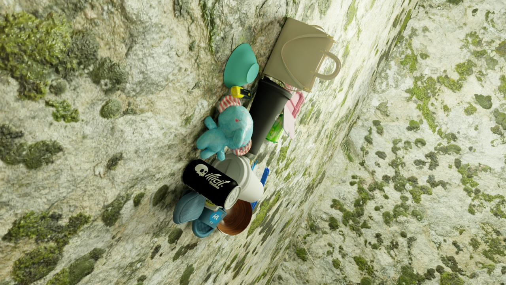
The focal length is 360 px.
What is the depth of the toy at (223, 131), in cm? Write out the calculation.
Edge pixels: (224, 97), (224, 159)
Actual size: about 16.3 cm
Size in pixels = 159 - 97 = 62 px
Depth = focal length * actual size / size in pixels = 360 * 16.3 / 62 = 94.6 cm
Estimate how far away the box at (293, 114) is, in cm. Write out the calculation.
Edge pixels: (294, 87), (291, 139)
Actual size: about 18.2 cm
Size in pixels = sqrt((294 - 291)^2 + (139 - 87)^2) = 52 px
Depth = focal length * actual size / size in pixels = 360 * 18.2 / 52 = 126.0 cm
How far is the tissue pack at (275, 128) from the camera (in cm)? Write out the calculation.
Edge pixels: (282, 114), (269, 141)
Actual size: about 11.2 cm
Size in pixels = sqrt((282 - 269)^2 + (141 - 114)^2) = 30 px
Depth = focal length * actual size / size in pixels = 360 * 11.2 / 30 = 134.4 cm
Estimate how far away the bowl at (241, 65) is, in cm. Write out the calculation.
Edge pixels: (241, 43), (241, 86)
Actual size: about 10.8 cm
Size in pixels = 86 - 43 = 43 px
Depth = focal length * actual size / size in pixels = 360 * 10.8 / 43 = 90.4 cm
